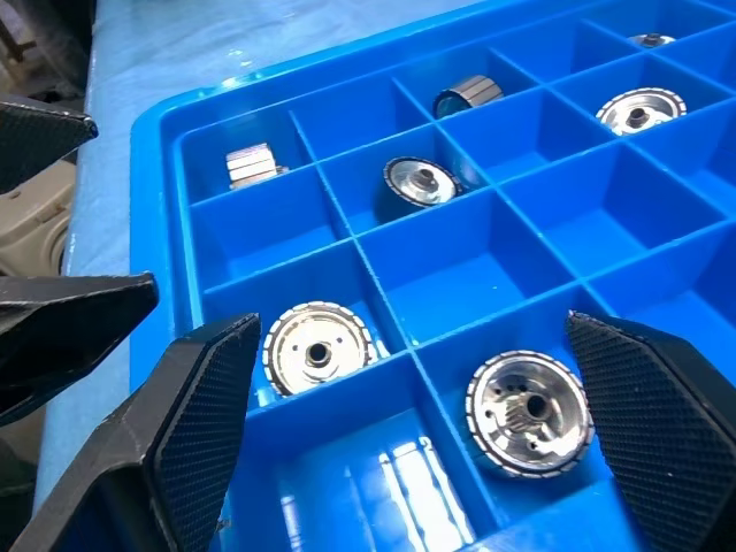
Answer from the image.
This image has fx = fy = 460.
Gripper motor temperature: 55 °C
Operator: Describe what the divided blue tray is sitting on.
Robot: The divided blue tray is on a surface with a light blue covering.
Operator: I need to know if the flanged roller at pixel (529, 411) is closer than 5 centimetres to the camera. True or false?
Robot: False
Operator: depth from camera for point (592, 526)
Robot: Roughly 8.6 centimetres
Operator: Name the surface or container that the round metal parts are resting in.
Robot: A blue plastic tray with compartments
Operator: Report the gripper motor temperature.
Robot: 55 °C
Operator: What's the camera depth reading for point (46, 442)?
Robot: Roughly 17.8 centimetres
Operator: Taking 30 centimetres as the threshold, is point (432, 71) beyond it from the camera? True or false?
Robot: False
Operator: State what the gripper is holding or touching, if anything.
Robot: The gripper doesn't appear to be holding anything.
